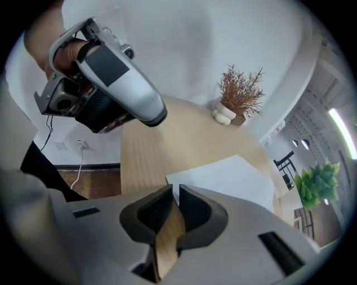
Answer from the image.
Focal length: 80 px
Estimate depth: the white page at (x=229, y=178).
a. 15.3 cm
b. 23.7 cm
Answer:
a
Depth to the spot at (x=177, y=147), please.
a. 36.7 cm
b. 8.1 cm
c. 78.0 cm
d. 17.3 cm
Answer:
d
Range to the spot at (x=187, y=195)?
a. 0.9 cm
b. 8.7 cm
c. 4.1 cm
d. 1.9 cm
Answer:
b
Quick check: how far is the white page at (x=229, y=178) from the spot at (x=244, y=152)?
a. 4.7 cm
b. 22.0 cm
c. 10.1 cm
d. 47.8 cm
Answer:
b
Is the spot at (x=146, y=85) set back farther from the camera than the spot at (x=190, y=65)?
a. Yes
b. No
Answer:
b
